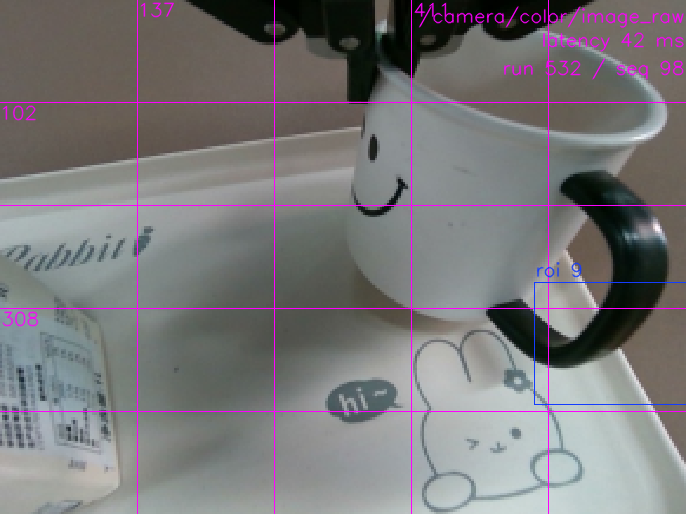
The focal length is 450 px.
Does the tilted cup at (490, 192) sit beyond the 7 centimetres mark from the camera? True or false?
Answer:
true
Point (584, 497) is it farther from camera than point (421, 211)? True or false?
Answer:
true
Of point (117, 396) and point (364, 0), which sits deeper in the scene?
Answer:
point (117, 396)
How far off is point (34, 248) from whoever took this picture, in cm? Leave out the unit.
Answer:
22.0
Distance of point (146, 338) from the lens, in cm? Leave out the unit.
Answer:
19.3
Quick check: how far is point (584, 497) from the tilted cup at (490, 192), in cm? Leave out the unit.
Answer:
11.8
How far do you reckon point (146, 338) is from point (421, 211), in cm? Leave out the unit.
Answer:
13.2
